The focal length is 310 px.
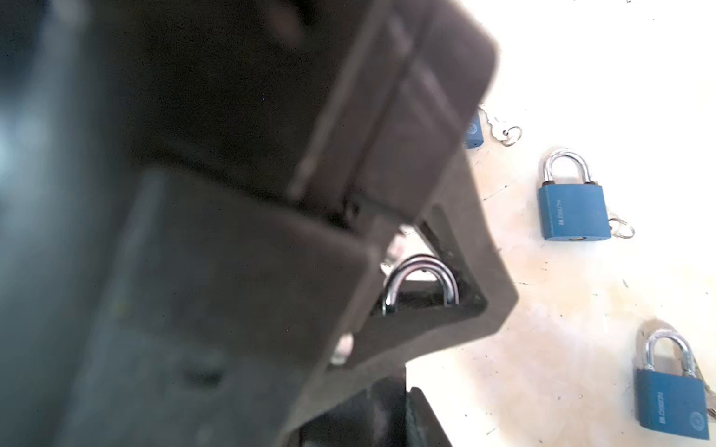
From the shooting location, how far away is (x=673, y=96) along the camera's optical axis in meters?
0.281

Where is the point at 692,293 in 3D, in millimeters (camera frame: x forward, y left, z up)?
(236, -246, -49)

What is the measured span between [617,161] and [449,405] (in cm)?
22.8

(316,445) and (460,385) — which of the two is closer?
(316,445)

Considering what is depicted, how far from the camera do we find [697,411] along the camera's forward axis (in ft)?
0.666

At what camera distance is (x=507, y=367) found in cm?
22.2

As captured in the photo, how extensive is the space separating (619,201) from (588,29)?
0.517 ft

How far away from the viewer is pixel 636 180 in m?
0.260

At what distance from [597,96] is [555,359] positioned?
0.212 meters

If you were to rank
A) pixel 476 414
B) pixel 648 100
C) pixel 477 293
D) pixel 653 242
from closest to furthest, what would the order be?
pixel 477 293 → pixel 476 414 → pixel 653 242 → pixel 648 100

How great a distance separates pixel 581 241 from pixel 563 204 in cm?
3.4

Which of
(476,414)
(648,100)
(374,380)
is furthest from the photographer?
(648,100)

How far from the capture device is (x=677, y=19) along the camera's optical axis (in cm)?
30.2

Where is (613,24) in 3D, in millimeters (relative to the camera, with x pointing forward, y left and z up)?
(301, -234, 171)

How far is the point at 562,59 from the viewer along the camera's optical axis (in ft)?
0.953

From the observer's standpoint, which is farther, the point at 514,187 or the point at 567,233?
the point at 514,187

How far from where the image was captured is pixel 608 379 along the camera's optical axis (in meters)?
0.221

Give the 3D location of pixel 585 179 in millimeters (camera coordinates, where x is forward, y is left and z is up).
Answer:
(257, -182, 32)

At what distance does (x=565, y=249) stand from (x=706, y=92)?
191mm

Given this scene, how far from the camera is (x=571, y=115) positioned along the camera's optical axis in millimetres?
275

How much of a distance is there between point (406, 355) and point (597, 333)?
226mm

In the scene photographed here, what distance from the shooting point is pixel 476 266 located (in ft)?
0.262

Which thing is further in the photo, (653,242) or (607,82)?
(607,82)
